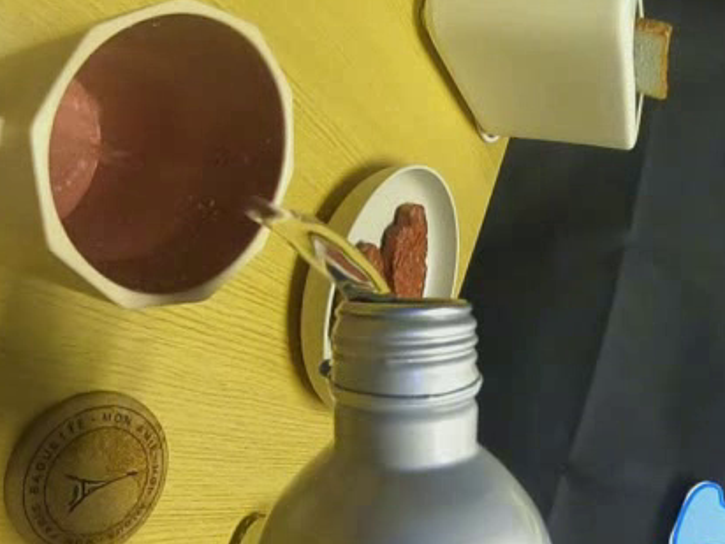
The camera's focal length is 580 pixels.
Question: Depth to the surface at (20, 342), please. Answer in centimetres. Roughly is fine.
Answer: 20 cm

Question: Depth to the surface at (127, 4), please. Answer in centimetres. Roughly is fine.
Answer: 21 cm

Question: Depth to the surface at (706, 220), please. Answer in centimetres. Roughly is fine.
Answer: 58 cm

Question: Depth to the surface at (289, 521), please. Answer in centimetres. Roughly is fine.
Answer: 10 cm

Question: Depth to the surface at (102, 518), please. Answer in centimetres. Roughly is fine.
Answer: 23 cm

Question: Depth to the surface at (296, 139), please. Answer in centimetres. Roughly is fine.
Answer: 33 cm

